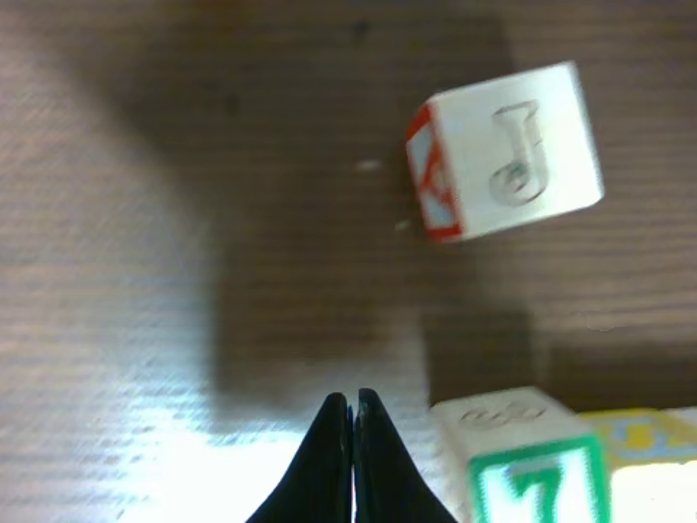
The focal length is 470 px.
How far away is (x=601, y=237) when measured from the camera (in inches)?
5.06

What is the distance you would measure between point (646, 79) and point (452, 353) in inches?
3.62

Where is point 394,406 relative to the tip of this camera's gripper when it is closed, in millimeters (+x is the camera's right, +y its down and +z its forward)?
(13, 4, 31)

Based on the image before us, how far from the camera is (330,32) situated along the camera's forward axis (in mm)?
121

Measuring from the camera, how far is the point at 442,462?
0.12m

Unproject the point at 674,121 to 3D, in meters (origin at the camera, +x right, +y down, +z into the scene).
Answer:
(0.090, -0.039, 0.129)

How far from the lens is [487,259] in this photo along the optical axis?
12.7 cm

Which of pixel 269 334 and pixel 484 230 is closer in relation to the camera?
pixel 484 230

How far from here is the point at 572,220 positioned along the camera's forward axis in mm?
128

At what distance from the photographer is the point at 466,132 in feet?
0.31

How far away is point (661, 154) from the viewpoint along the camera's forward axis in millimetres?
129

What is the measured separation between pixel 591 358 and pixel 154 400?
0.12 metres

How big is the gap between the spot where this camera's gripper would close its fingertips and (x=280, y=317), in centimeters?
3.8

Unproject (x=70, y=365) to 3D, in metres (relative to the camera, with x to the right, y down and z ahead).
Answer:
(-0.071, 0.027, 0.120)

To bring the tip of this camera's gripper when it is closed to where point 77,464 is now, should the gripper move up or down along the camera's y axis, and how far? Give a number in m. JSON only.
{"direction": "down", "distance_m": 0.018}

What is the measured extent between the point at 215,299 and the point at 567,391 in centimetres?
9.8

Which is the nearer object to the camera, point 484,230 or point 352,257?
point 484,230

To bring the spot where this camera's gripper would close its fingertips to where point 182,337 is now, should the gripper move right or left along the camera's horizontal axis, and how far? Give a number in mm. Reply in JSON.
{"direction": "left", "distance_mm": 42}

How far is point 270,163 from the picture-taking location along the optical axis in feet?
0.40

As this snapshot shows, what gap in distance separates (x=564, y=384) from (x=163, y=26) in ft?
0.47

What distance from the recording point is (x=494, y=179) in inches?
3.73

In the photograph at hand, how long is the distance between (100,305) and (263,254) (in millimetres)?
44

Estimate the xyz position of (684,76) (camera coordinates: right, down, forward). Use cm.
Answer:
(9.2, -5.1, 12.9)

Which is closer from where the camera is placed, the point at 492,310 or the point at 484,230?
the point at 484,230

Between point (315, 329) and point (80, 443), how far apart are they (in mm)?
68
